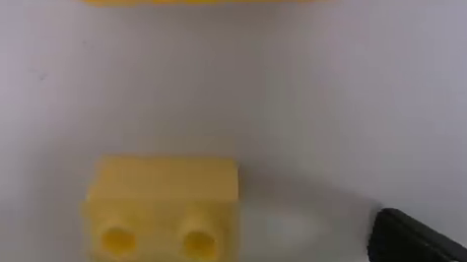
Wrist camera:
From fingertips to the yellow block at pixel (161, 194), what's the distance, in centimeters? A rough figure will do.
Approximately 2 centimeters
